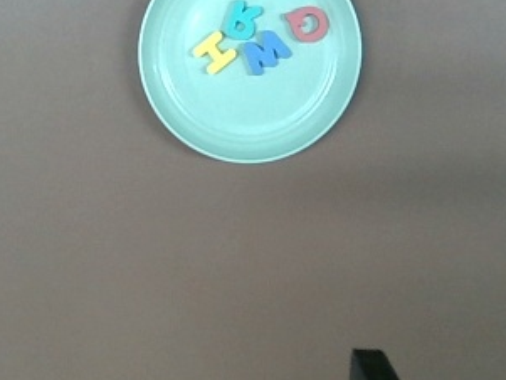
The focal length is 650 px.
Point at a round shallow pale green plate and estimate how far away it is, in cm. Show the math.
Position in the image: (259, 103)
Edge pixels: (138, 51), (360, 51)
Size in the image = 360 - 138 = 222 px
True size ≈ 19.8 cm
Depth = focal length · true size / size in the image = 650 · 19.8 / 222 = 58.0 cm
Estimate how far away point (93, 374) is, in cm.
67.5
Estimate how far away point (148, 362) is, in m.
0.67
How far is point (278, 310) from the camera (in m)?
0.66
